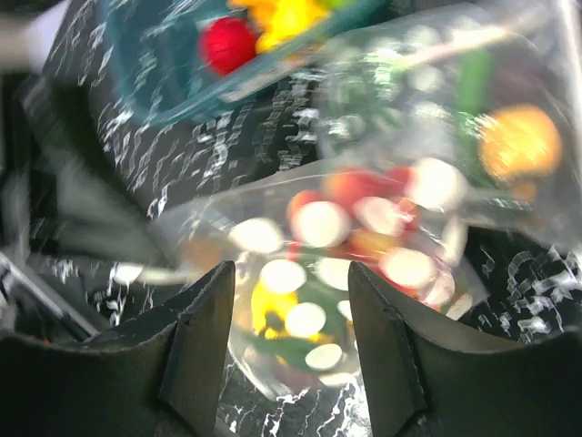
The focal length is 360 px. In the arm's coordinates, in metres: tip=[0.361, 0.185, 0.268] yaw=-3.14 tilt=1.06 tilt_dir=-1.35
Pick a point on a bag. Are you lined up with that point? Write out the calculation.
Bag: at (461, 93)
Where the gripper would land, going straight down: (379, 272)
Gap right in the picture ~ 0.091 m
Gap up in the picture ~ 0.174 m
Picture right, in the arm's axes = (cos(yaw), sin(yaw)) = (cos(-3.14), sin(-3.14)) = (-1.000, -0.002)
Picture up, in the arm's axes = (-sin(yaw), cos(yaw)) = (0.002, -1.000)
Move = gap right * picture right + gap up * picture up = 0.091 * (-1.000, -0.002) + 0.174 * (0.002, -1.000) = (-0.091, -0.174) m
Goal = tip + move = (0.361, 0.185) + (-0.091, -0.174) = (0.270, 0.011) m
Length of the move = sqrt((-0.091)**2 + (-0.174)**2) = 0.196 m
Lined up (within 0.02 m)? 0.196 >= 0.02, so no
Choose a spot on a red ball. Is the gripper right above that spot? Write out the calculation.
Red ball: at (227, 43)
Where the gripper would land, going straight down: (379, 272)
Gap right in the picture ~ -0.151 m
Gap up in the picture ~ 0.263 m
Picture right, in the arm's axes = (cos(yaw), sin(yaw)) = (cos(-3.14), sin(-3.14)) = (-1.000, -0.002)
Picture up, in the arm's axes = (-sin(yaw), cos(yaw)) = (0.002, -1.000)
Move = gap right * picture right + gap up * picture up = -0.151 * (-1.000, -0.002) + 0.263 * (0.002, -1.000) = (0.152, -0.263) m
Goal = tip + move = (0.361, 0.185) + (0.152, -0.263) = (0.513, -0.078) m
Length of the move = sqrt(0.152**2 + (-0.263)**2) = 0.304 m
Lined up (within 0.02 m)? 0.304 >= 0.02, so no
